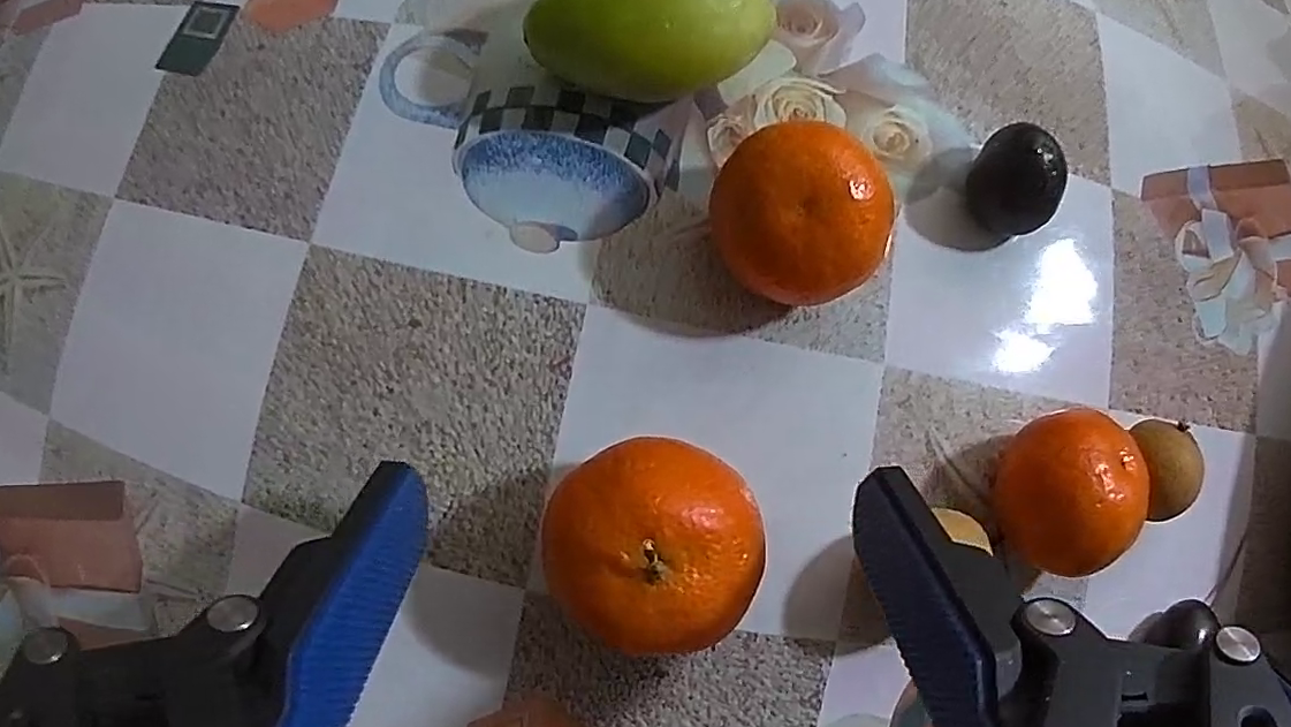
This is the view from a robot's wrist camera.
nearer item, the green fruit at (663, 13) vs the orange at (651, 538)	The orange
true width of the orange at (651, 538)	1.5 in
